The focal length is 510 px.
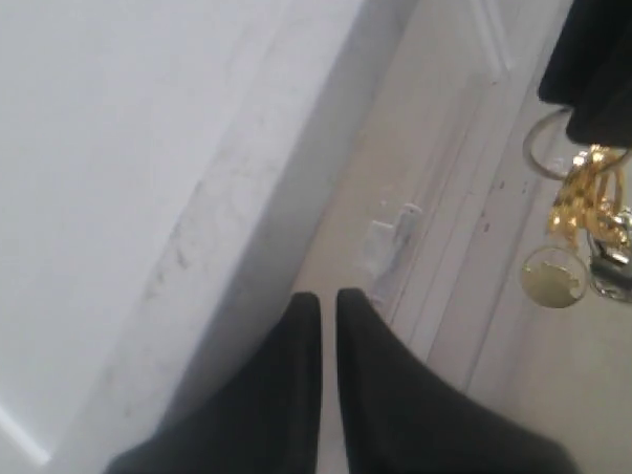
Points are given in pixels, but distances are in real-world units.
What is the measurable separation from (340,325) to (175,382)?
3.1 cm

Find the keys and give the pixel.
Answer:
[587,234]

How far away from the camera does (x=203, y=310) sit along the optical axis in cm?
9.5

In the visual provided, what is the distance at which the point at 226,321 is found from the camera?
0.317ft

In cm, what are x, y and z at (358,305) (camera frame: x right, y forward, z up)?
(0.9, 10.3, -1.4)

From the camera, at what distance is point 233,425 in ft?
0.212

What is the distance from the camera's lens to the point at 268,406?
69mm

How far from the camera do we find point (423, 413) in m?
0.064

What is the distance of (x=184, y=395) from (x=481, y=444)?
58 millimetres

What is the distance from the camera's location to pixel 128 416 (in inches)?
3.79

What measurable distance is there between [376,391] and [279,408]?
0.044 feet

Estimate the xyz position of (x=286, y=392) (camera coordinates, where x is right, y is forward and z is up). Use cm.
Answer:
(-0.4, 7.3, -2.2)

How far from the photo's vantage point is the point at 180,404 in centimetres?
9.5

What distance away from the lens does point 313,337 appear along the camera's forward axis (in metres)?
0.093
